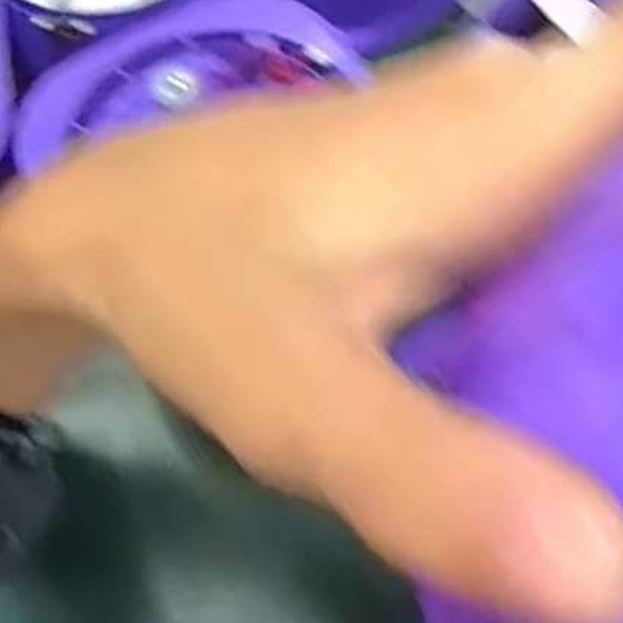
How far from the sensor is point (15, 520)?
26.1cm

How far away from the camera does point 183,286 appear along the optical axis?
0.546ft

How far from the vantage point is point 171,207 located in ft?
0.568

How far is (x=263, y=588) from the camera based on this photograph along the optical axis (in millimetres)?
545

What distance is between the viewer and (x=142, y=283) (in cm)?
17.3

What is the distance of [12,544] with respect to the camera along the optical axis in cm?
26.3

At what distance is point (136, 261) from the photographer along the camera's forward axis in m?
0.174

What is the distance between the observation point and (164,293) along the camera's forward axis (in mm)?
169

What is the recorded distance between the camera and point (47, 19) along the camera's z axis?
39.5 cm
